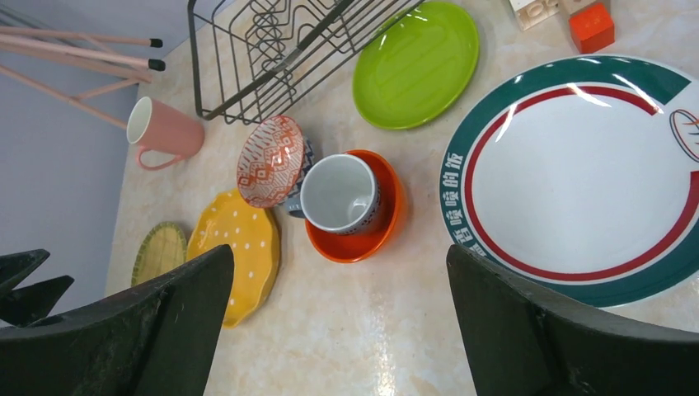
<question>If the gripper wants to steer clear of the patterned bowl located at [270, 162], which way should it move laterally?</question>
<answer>right</answer>
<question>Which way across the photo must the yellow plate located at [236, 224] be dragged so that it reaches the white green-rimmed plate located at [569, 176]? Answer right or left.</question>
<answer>right</answer>
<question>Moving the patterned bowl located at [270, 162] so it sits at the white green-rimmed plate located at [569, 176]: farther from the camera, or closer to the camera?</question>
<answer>closer</answer>
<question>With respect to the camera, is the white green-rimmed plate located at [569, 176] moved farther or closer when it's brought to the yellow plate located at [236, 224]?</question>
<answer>farther</answer>
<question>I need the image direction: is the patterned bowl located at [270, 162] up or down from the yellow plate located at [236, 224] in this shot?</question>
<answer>up</answer>
